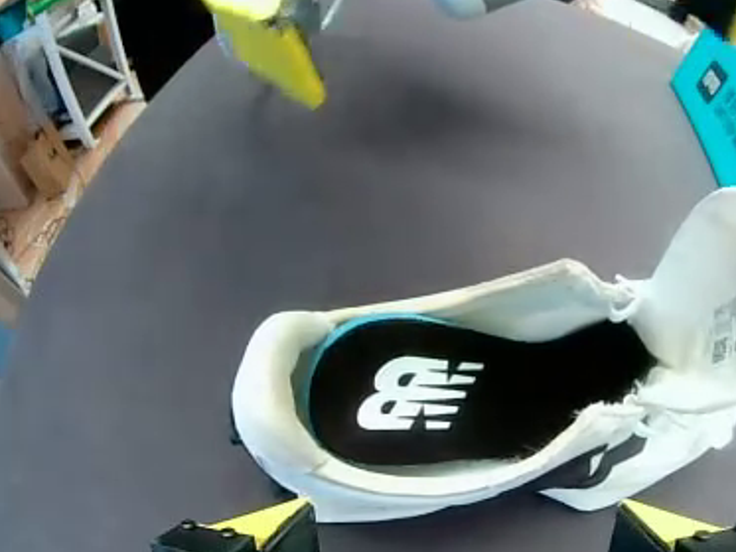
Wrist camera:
Query: dist the point at column 135, row 286 to the point at column 241, row 393?
[A] 0.751 metres
[B] 0.205 metres
[C] 0.392 metres
Result: [B] 0.205 metres
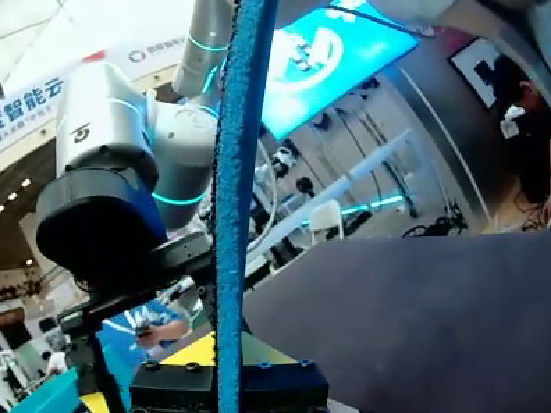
Query: dist the point at column 432, row 212 to the point at column 372, row 67?
[A] 3.436 metres
[B] 1.790 metres
Result: [B] 1.790 metres
